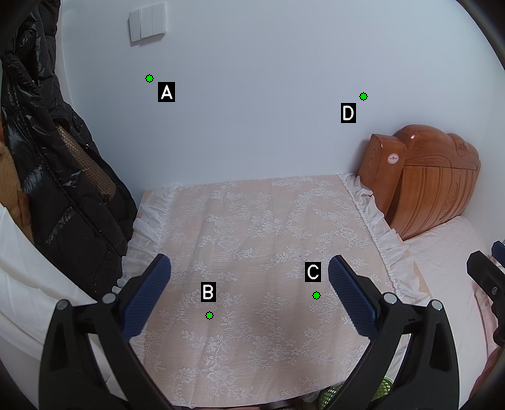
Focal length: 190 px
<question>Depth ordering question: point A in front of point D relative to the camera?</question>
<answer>yes</answer>
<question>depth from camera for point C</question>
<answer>34.7 cm</answer>
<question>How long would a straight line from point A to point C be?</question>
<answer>61.2 cm</answer>
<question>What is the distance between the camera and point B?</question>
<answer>32.2 cm</answer>
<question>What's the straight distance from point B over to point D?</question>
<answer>68.5 cm</answer>
